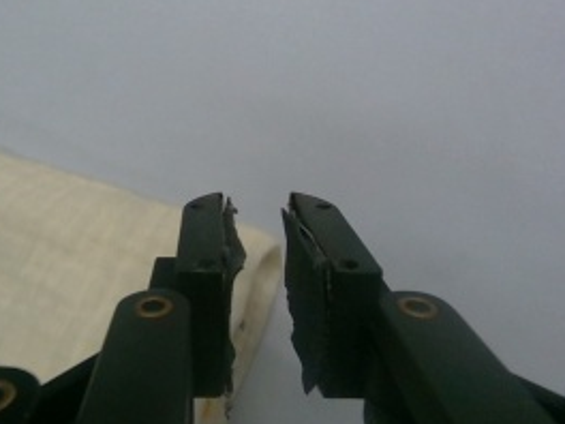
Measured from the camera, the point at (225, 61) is 201 mm away.
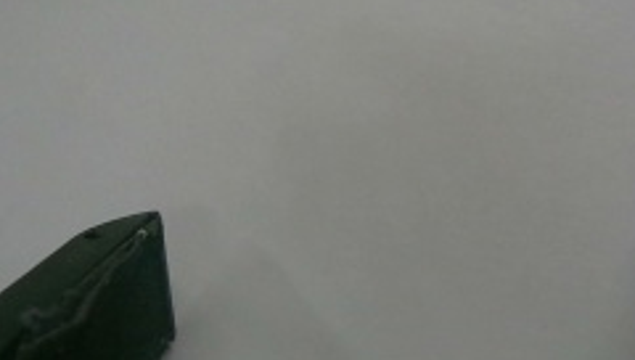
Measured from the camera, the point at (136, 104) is 136 mm away.
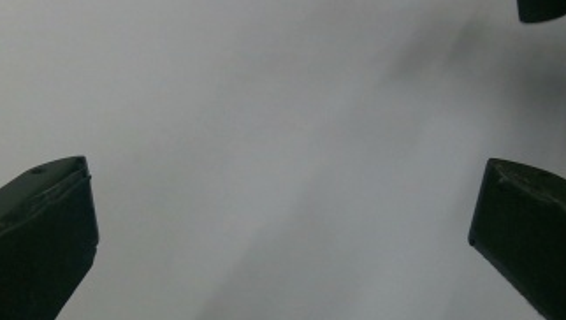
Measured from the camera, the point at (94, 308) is 145 mm away.
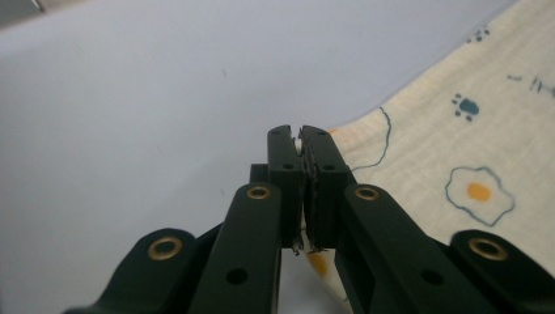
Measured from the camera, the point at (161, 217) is 123 mm away.
